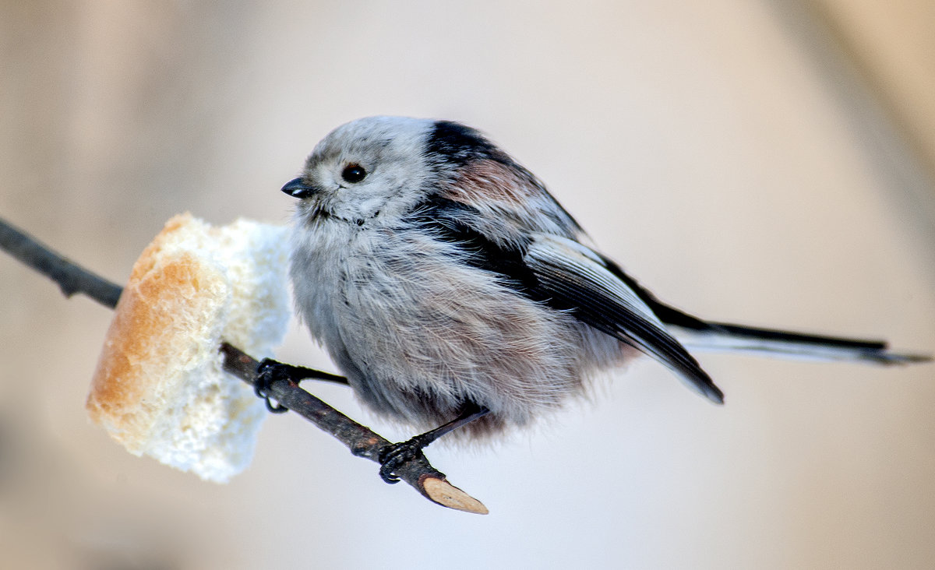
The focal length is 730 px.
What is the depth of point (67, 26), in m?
0.20
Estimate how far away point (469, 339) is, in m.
0.13
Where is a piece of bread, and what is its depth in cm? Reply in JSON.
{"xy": [185, 341], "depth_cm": 12.3}
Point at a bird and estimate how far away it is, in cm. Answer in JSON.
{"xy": [478, 289], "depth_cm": 13.4}
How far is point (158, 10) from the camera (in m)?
0.20
